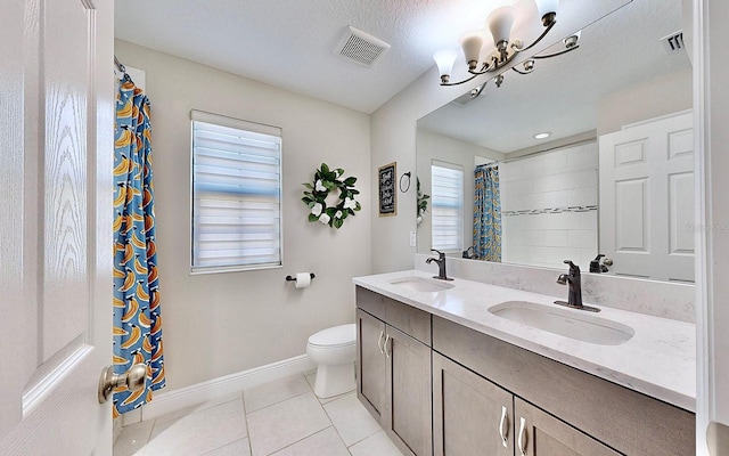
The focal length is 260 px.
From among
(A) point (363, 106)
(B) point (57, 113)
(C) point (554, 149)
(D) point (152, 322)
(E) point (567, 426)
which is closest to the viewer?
(B) point (57, 113)

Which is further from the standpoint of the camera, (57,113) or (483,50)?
(483,50)

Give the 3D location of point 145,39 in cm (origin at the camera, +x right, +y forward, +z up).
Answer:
(-136, 163, 117)

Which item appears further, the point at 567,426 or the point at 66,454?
the point at 567,426

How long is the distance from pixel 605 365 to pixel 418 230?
1.45m

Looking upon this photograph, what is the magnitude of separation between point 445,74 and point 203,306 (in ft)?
7.42

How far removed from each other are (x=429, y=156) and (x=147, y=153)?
6.13 ft

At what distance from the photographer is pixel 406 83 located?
212 centimetres

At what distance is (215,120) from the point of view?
192 cm

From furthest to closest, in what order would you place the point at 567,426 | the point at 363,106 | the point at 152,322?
the point at 363,106
the point at 152,322
the point at 567,426

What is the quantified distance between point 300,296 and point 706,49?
233 cm

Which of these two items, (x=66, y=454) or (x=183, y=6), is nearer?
(x=66, y=454)

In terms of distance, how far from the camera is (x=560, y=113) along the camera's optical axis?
1.31m

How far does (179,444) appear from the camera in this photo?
4.91 feet

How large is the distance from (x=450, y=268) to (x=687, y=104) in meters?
1.27

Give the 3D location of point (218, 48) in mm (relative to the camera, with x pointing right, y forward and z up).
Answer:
(-958, 1717, 1174)

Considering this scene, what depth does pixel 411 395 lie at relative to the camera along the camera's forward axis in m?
1.29

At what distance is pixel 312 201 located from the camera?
2.26 meters

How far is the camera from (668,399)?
568mm

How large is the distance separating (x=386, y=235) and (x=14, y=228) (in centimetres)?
219

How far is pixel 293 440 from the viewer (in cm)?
152

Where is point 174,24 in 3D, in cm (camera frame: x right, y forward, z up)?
(-110, 152, 118)

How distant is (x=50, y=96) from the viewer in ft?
1.27
